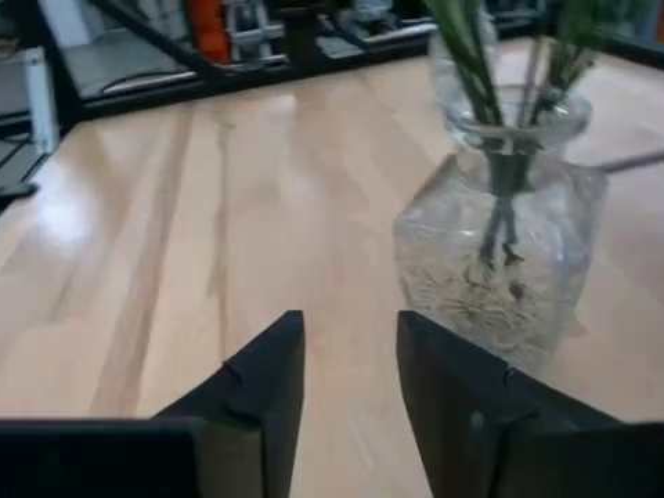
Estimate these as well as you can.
| camera proximity pixel x=267, y=347 vs pixel x=150, y=295 | pixel x=267, y=347 |
| pixel x=83, y=316 depth estimate (cm) | 28.8 |
| pixel x=150, y=295 ↔ pixel x=226, y=42 distance (cm) | 224.7 |
| pixel x=267, y=347 to pixel x=154, y=378 dist (cm) | 18.7 |
